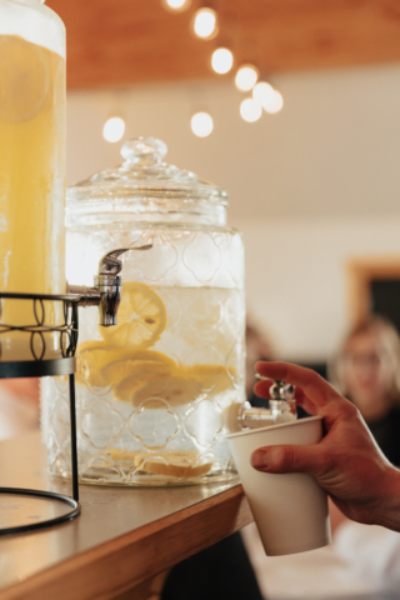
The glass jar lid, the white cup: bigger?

the glass jar lid

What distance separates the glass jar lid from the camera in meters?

0.888m

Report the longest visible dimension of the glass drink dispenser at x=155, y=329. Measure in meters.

0.278m

